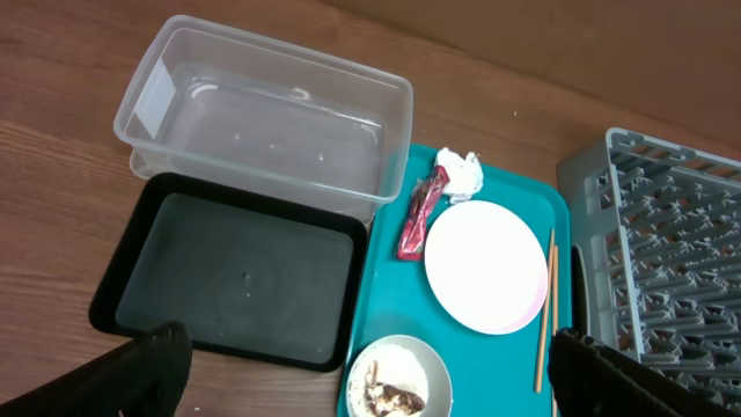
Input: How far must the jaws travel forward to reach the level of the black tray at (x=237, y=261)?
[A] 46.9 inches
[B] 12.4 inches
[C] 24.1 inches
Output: B
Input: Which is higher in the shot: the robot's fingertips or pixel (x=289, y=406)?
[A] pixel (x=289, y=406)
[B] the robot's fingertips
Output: B
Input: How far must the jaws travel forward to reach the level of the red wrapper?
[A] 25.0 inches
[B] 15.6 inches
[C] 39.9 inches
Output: B
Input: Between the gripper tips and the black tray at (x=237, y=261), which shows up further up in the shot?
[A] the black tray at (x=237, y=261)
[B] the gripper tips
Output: A
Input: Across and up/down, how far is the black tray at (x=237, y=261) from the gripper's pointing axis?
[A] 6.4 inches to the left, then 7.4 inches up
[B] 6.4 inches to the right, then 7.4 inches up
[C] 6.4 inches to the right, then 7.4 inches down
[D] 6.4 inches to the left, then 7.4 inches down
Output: D
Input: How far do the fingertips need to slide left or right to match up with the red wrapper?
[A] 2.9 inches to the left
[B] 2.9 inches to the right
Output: B
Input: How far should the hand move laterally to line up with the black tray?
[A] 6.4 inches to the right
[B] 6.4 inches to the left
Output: B
